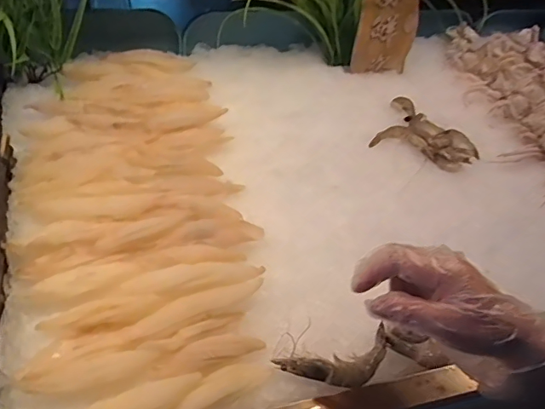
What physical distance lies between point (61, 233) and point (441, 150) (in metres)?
0.486

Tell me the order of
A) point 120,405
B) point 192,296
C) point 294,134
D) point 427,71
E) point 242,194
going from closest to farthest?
point 120,405
point 192,296
point 242,194
point 294,134
point 427,71

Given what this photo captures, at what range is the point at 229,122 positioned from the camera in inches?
25.26

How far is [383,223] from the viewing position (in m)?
0.598

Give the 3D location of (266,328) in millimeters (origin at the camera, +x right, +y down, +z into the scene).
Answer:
(-5, 122, 490)

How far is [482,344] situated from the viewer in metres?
0.373

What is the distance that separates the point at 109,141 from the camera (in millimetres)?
582

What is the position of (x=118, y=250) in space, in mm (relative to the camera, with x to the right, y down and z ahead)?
(-154, 46, 499)

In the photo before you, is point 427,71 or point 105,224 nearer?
point 105,224

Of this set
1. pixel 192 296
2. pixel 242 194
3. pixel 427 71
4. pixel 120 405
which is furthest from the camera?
pixel 427 71

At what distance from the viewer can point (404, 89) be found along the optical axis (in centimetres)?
75.7

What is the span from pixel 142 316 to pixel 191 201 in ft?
0.453

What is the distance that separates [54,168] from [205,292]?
22.4 centimetres

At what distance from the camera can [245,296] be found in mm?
494

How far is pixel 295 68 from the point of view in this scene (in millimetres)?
756

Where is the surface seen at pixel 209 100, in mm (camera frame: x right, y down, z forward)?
(-83, -138, 664)

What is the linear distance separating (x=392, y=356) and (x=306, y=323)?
3.51 inches

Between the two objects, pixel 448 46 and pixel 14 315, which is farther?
pixel 448 46

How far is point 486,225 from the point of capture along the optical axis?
0.628m

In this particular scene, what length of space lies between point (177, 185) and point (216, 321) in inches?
6.55

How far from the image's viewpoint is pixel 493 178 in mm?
676

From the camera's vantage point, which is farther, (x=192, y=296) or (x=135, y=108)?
(x=135, y=108)

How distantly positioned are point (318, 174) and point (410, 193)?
0.120 meters
